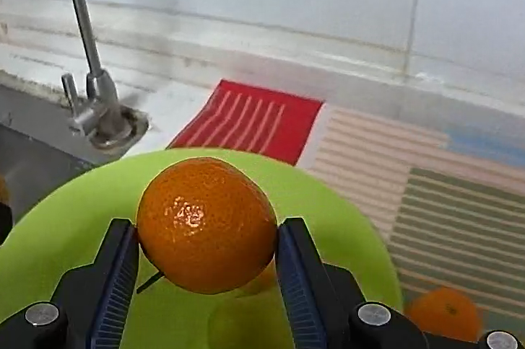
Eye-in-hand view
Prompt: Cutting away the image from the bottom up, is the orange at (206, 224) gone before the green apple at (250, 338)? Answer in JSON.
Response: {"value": "no"}

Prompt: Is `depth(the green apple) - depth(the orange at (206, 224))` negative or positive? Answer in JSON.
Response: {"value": "positive"}

